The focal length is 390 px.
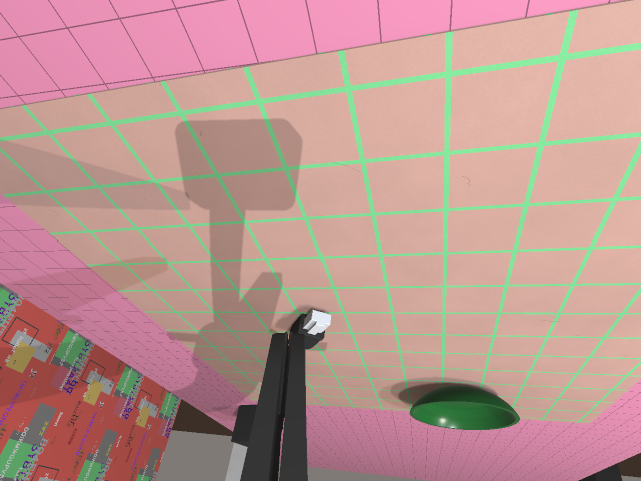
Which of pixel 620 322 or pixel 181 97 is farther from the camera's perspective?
pixel 620 322

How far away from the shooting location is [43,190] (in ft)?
0.597

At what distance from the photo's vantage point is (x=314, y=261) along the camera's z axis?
200 mm

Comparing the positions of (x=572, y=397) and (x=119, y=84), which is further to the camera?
(x=572, y=397)

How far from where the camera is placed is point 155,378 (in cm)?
41.9

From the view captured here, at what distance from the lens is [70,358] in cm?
67.0

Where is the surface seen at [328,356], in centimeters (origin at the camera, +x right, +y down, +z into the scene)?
(0.6, 9.0, 30.3)

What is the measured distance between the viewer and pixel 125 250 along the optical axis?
215mm

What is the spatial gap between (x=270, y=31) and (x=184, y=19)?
2.5 centimetres

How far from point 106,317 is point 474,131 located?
0.947 feet

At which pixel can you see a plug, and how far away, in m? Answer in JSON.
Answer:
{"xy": [311, 327], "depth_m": 0.238}

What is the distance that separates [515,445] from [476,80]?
18.99 inches

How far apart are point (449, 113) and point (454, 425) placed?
31.8 centimetres

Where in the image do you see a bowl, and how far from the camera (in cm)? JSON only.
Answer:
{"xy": [464, 411], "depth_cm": 35.0}

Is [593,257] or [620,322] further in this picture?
[620,322]

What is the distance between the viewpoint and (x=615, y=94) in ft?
0.369

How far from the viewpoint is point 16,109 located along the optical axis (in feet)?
0.475

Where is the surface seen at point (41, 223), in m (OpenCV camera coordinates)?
(-0.146, -0.009, 0.204)

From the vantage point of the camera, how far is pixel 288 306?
0.244 meters
